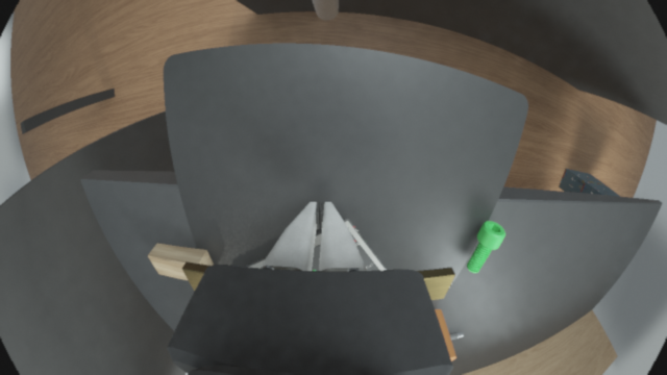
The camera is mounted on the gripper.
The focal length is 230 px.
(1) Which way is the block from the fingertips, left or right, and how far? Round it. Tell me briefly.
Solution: Around 0.15 m to the left.
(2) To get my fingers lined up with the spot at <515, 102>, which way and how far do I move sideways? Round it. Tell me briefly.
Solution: Something like 0.15 m to the right.
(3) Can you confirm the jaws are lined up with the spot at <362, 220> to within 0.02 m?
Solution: nope
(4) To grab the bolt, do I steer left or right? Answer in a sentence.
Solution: Pretty sure it's right.
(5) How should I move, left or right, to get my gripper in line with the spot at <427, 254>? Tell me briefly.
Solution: Looks like right.
